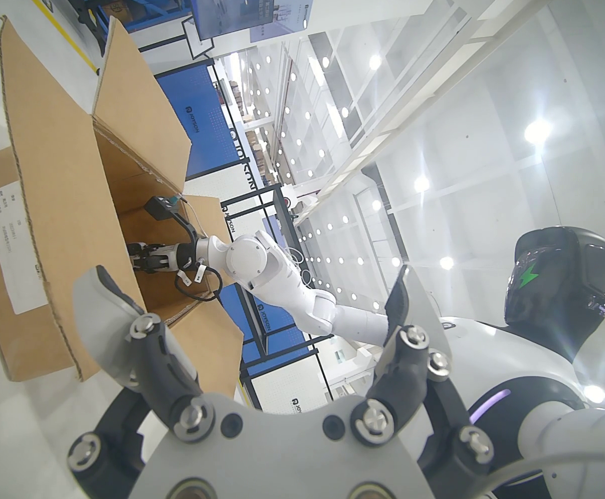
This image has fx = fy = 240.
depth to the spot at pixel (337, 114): 5.85 meters.
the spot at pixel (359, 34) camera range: 4.61 meters.
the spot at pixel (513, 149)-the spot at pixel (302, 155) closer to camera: The spot at pixel (513, 149).
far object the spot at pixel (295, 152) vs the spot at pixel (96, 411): The spot at pixel (295, 152).
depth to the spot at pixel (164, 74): 3.01 meters.
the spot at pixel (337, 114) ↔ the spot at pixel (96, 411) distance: 6.65 meters.
